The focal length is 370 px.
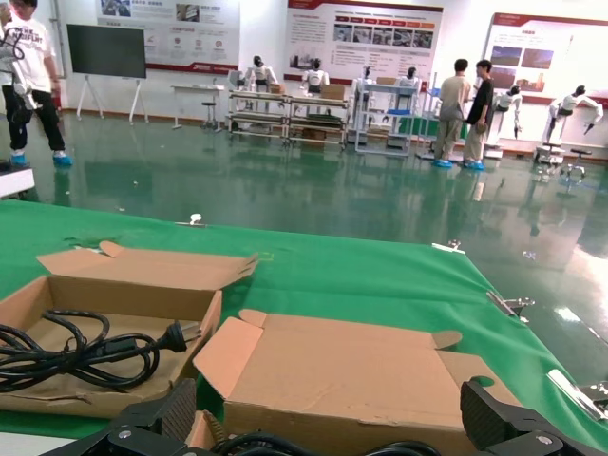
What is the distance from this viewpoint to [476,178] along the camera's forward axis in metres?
5.24

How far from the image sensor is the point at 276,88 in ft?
19.84

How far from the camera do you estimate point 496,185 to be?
5.00m

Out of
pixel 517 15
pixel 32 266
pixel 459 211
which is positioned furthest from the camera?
pixel 517 15

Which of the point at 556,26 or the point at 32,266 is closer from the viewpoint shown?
the point at 32,266

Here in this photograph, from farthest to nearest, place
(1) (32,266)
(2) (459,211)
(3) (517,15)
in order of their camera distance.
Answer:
1. (3) (517,15)
2. (2) (459,211)
3. (1) (32,266)

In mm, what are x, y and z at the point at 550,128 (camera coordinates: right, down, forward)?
(3936, -1640, 5930)

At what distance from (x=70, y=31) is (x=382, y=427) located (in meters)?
7.39

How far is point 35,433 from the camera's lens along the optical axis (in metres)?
0.34

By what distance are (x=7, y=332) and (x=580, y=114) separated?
7594 millimetres

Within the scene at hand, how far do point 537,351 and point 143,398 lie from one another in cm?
50.6

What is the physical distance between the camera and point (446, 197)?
4393 mm

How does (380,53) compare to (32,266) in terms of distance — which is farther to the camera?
(380,53)

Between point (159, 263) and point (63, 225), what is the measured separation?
31.2 cm

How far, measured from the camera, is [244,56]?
20.220ft

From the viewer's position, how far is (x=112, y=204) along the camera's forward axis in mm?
3190

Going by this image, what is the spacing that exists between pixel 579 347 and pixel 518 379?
2.03 m

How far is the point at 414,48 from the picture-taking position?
19.902 feet

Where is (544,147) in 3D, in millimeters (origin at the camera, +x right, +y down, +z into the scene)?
(3931, -1364, 6068)

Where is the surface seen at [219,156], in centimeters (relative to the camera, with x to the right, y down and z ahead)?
(-119.5, -103.1, 516.8)

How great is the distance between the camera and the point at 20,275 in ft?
1.97

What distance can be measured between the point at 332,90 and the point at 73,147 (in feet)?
12.60

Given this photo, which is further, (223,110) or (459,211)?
(223,110)
